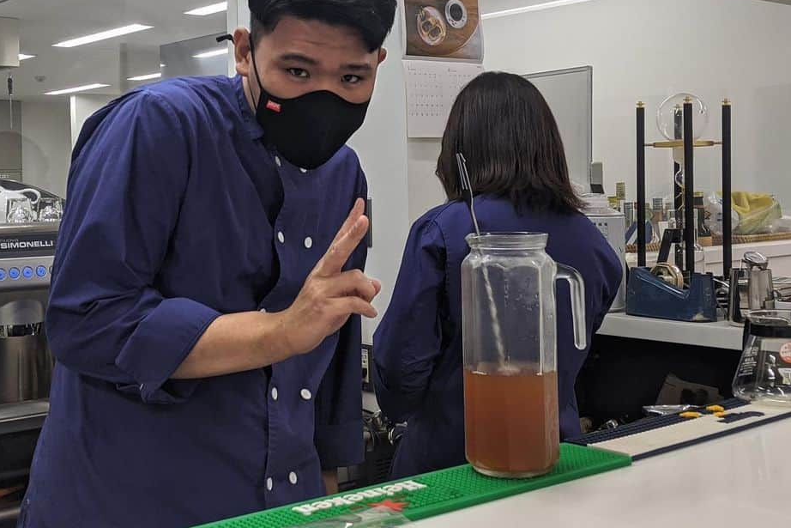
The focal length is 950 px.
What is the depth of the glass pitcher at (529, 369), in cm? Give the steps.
Edge pixels: (523, 232), (523, 477)
True size ≈ 27.1 cm
Size in pixels = 477 − 232 = 245 px
Distance = focal length × true size / size in pixels = 950 × 27.1 / 245 = 105.1 cm
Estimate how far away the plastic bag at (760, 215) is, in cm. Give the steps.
Edge pixels: (733, 213), (782, 213)
True size ≈ 21.1 cm
Size in pixels = 782 − 733 = 49 px
Distance = focal length × true size / size in pixels = 950 × 21.1 / 49 = 409.1 cm
